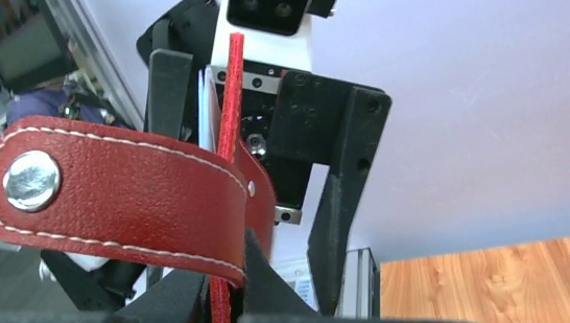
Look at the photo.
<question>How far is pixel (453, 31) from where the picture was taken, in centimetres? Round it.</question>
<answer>61 centimetres</answer>
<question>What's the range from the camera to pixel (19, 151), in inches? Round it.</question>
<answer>3 inches</answer>
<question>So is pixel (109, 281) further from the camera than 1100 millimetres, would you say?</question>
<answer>No</answer>
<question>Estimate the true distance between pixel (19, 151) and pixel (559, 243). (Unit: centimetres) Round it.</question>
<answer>76 centimetres</answer>
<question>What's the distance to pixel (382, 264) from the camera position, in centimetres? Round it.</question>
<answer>76 centimetres</answer>
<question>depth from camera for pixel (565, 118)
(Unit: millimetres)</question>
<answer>640 millimetres</answer>
